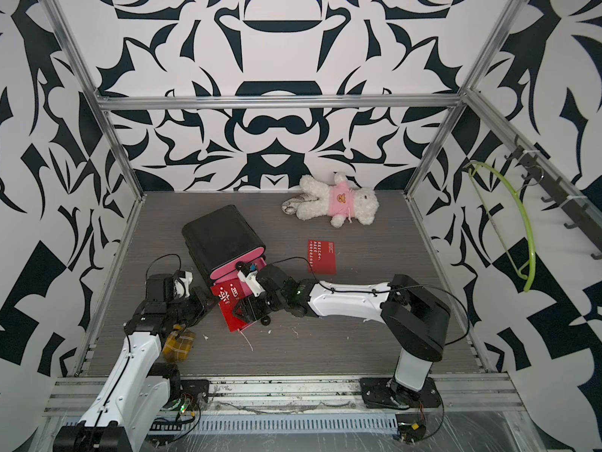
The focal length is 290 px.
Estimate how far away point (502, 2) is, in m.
0.753
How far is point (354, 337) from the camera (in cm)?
85.8
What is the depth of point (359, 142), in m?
1.092
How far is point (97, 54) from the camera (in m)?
0.844
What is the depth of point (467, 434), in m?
0.704
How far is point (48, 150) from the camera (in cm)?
75.1
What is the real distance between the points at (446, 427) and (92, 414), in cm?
79.9
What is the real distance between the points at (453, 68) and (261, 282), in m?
0.875
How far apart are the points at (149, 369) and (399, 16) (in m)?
1.042
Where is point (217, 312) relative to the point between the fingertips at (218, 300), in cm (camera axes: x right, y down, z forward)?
0.0, 3.1, -1.5
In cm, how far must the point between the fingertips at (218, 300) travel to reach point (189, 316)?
12.2
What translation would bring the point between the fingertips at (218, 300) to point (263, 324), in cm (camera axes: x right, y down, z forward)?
13.0, 7.6, 1.7
